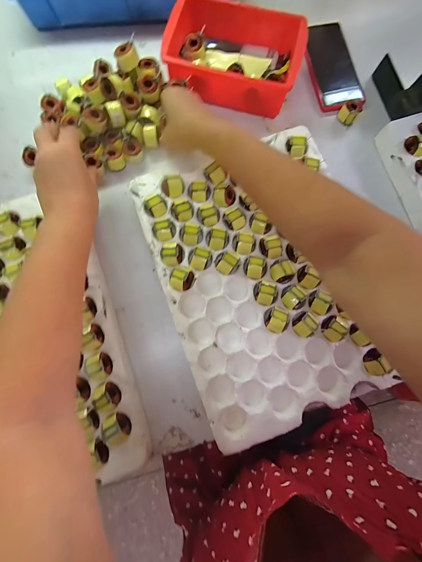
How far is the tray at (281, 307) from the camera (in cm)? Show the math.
Edge pixels: (162, 173), (273, 438)
Physical size ≈ 39.4 cm
Size in the image = √((273 − 162)² + (438 − 173)²) = 287 px
Focal length ≈ 230 px
Distance = focal length × physical size ÷ size in the image = 230 × 39.4 ÷ 287 = 31.6 cm
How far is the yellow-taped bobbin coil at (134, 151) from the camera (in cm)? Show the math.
Edge pixels: (132, 137), (132, 162)
Physical size ≈ 3.9 cm
Size in the image = 162 − 137 = 25 px
Distance = focal length × physical size ÷ size in the image = 230 × 3.9 ÷ 25 = 35.9 cm
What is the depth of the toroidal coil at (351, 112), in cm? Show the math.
Edge pixels: (361, 101), (343, 126)
Physical size ≈ 5.0 cm
Size in the image = √((361 − 343)² + (126 − 101)²) = 31 px
Distance = focal length × physical size ÷ size in the image = 230 × 5.0 ÷ 31 = 37.1 cm
